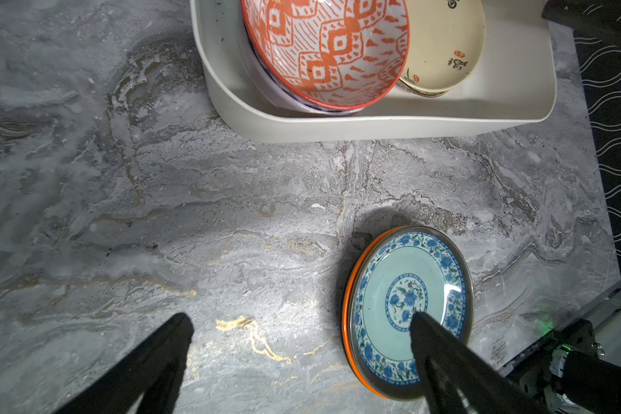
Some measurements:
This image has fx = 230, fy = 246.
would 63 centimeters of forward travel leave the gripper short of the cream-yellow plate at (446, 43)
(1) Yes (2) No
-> (2)
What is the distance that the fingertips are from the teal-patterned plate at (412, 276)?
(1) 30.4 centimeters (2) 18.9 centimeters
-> (2)
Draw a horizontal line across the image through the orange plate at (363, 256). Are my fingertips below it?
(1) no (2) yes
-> (2)
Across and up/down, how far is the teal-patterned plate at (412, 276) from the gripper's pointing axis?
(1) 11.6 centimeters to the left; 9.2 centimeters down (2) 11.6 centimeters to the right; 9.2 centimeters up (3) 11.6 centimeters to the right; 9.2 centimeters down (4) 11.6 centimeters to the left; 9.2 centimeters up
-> (3)
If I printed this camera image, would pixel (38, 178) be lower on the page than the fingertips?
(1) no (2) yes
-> (1)
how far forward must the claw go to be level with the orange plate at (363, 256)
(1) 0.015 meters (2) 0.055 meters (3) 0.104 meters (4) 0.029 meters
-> (3)
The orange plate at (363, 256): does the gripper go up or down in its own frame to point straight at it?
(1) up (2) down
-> (2)
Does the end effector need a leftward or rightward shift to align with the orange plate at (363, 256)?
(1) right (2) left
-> (1)
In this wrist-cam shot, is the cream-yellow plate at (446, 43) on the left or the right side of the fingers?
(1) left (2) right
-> (2)
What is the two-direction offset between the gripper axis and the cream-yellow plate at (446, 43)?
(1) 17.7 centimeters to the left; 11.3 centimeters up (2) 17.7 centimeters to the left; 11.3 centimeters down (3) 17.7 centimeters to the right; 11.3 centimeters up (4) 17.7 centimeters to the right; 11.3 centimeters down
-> (3)
